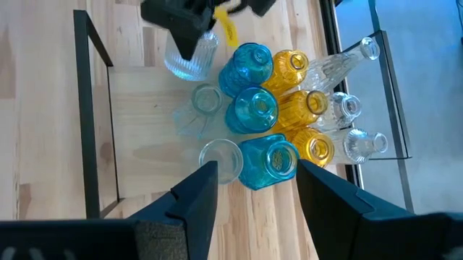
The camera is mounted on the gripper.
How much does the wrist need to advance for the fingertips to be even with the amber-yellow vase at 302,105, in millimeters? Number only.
231
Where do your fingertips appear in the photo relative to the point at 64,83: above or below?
below
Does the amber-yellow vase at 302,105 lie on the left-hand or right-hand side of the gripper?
right
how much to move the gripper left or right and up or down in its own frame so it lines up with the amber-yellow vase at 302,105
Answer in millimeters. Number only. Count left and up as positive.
-84, -29
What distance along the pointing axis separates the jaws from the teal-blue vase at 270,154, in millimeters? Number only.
156
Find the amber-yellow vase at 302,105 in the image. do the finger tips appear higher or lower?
lower
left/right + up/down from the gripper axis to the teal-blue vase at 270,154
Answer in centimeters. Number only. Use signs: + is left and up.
-3.1, -7.0
